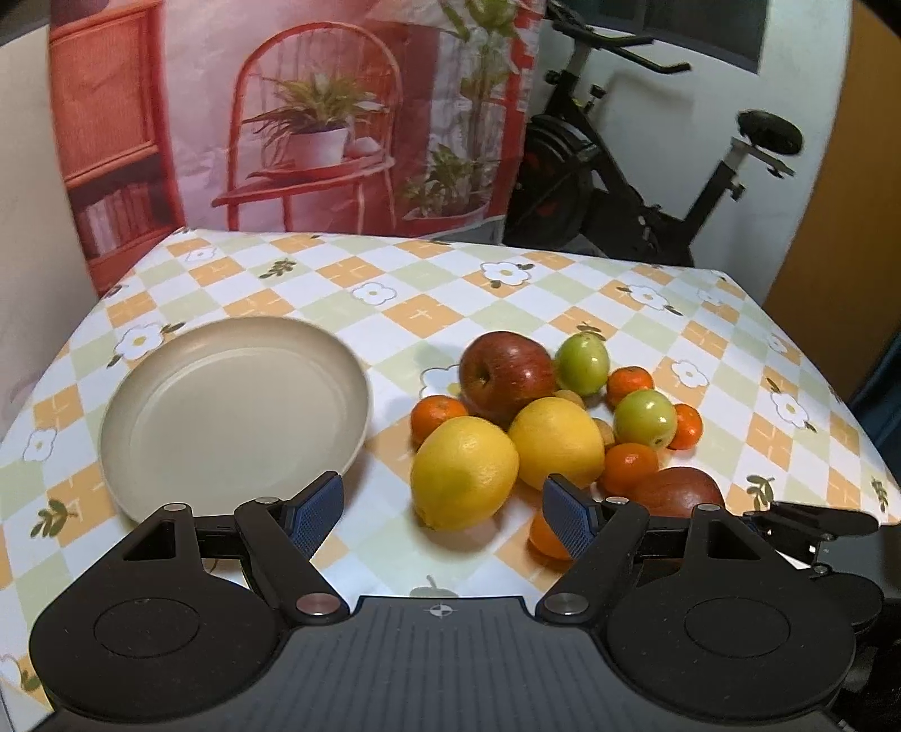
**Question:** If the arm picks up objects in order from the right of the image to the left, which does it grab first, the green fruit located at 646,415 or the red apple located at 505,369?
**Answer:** The green fruit

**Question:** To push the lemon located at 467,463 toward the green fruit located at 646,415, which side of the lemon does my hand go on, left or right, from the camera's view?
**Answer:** Left

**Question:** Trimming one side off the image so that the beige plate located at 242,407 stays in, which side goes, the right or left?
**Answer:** Right

